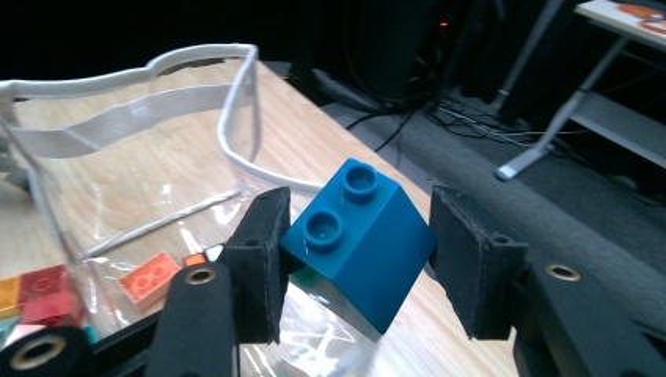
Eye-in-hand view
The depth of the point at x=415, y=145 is 172.6 cm.
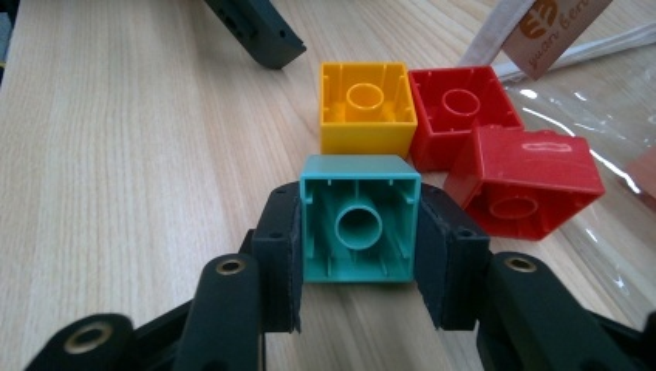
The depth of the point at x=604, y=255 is 10.7 cm.
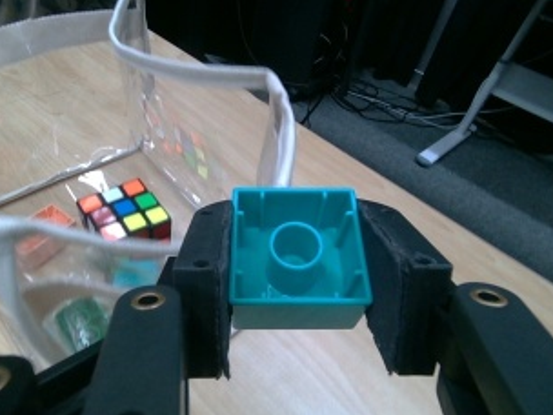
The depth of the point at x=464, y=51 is 192.4 cm.
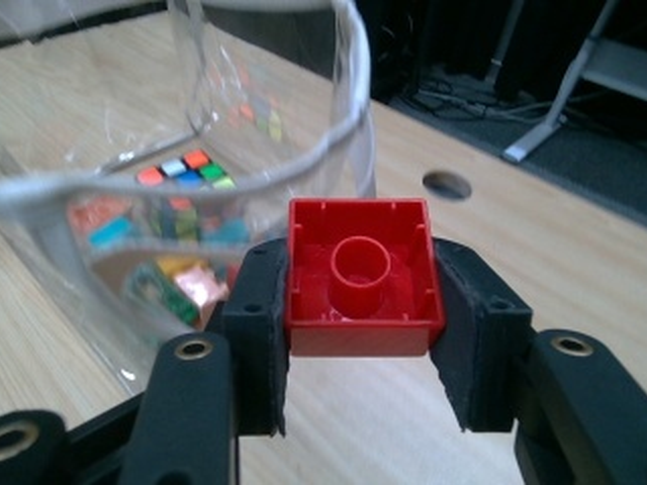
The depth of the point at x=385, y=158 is 46.4 cm.
